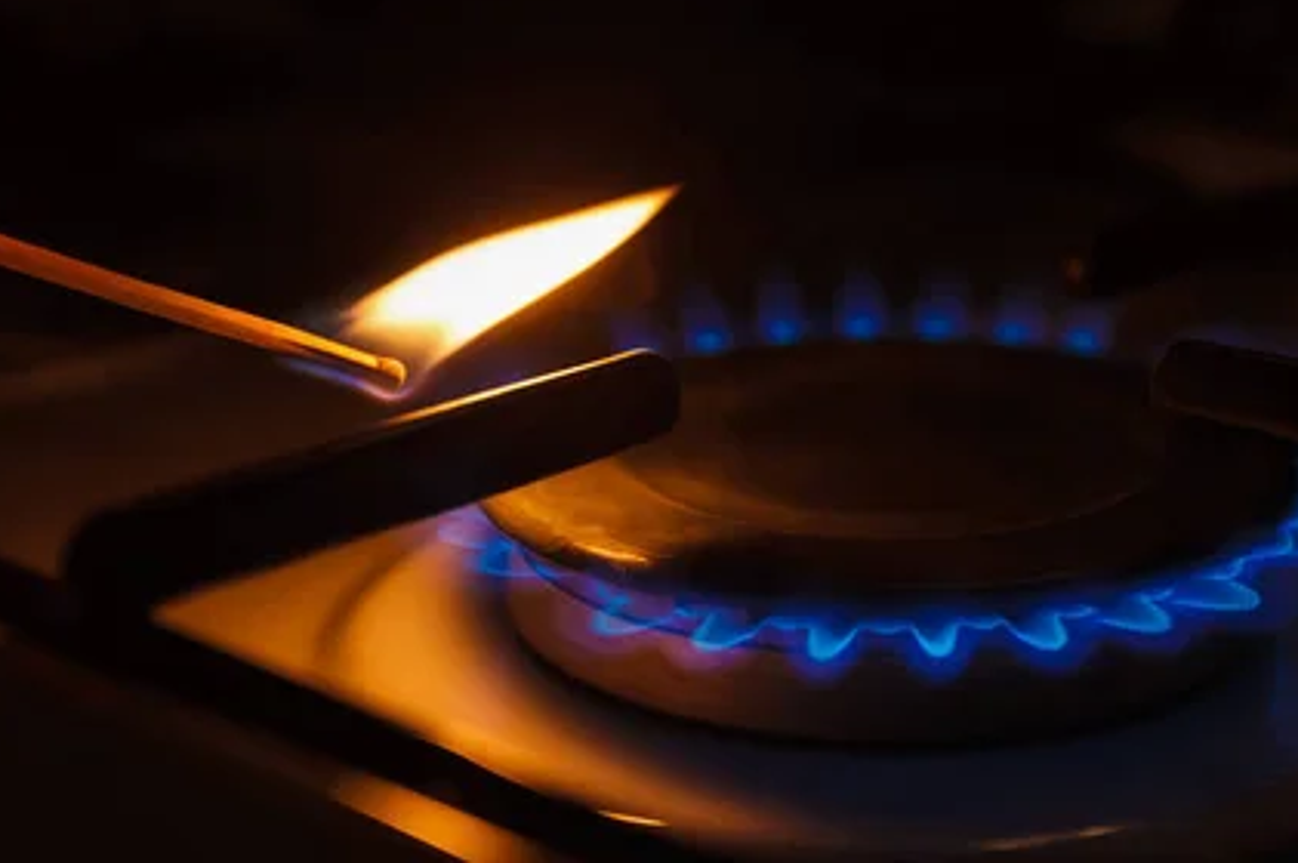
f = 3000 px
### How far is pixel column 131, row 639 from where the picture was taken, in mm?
279

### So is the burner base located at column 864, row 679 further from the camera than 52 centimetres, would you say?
No

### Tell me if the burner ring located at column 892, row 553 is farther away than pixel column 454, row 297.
No

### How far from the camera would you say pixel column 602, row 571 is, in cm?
30.1

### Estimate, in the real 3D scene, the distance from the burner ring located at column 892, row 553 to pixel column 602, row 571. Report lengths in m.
0.029

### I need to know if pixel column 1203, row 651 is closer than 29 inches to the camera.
Yes

